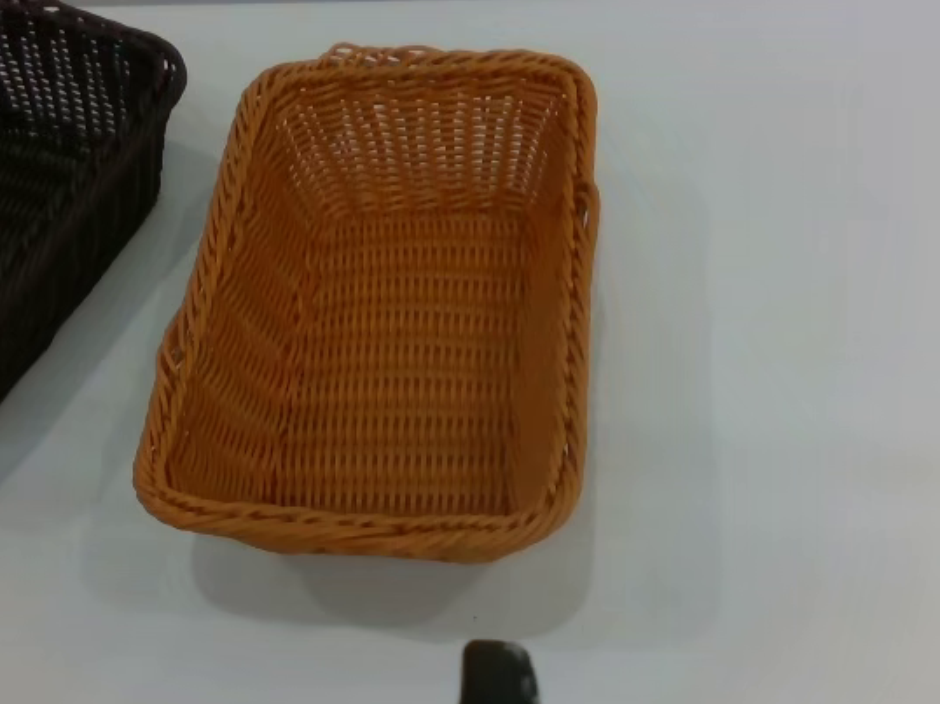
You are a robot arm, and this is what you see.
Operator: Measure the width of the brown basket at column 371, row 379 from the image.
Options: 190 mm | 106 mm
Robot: 190 mm
